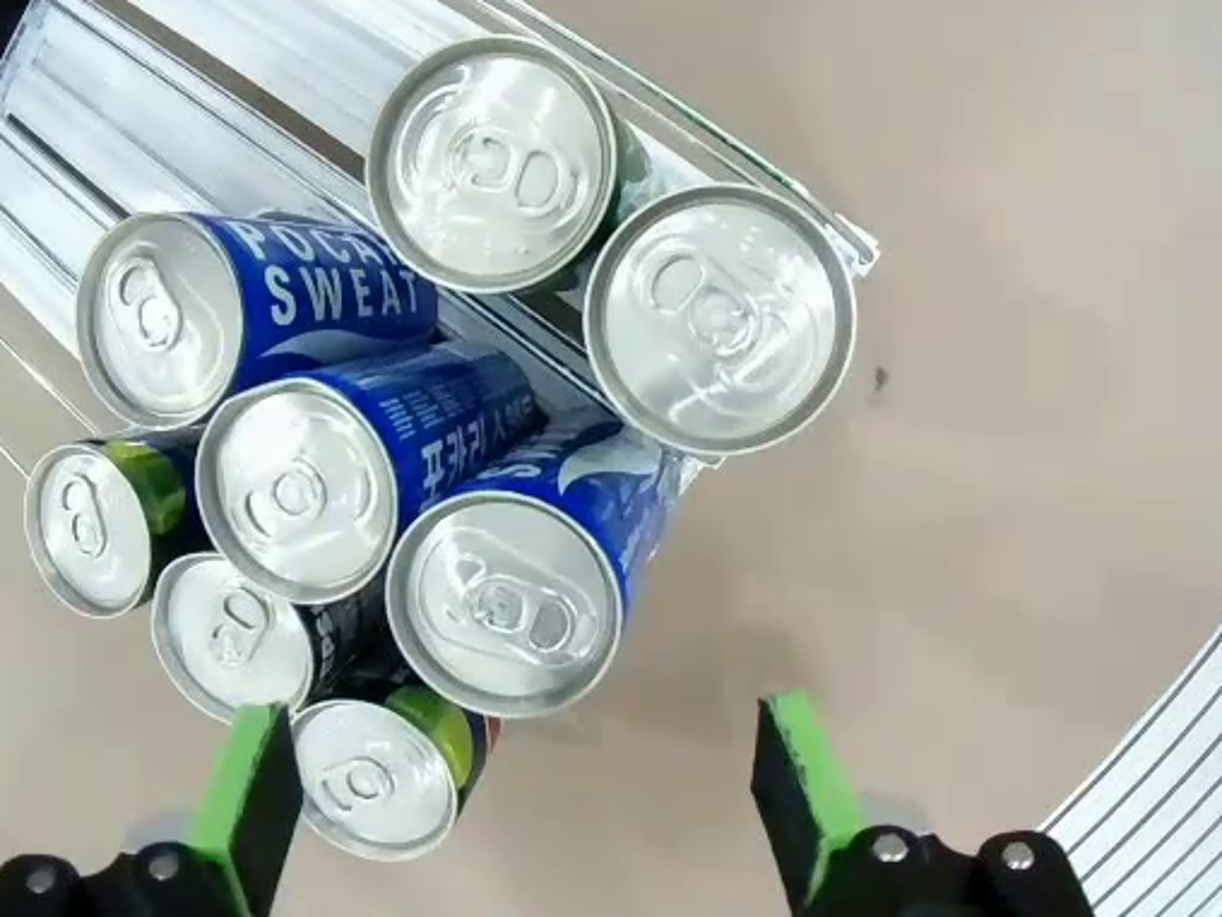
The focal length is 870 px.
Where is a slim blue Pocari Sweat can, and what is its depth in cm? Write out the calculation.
Location: (511, 583)
Opposite edges: (424, 513), (631, 602)
Size in the image = √((631 − 424)² + (602 − 513)²) = 225 px
True size ≈ 4.7 cm
Distance from the camera = focal length × true size ÷ size in the image = 870 × 4.7 ÷ 225 = 18.2 cm
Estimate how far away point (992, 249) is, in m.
0.270
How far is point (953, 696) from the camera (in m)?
0.303
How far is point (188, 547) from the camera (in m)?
0.237
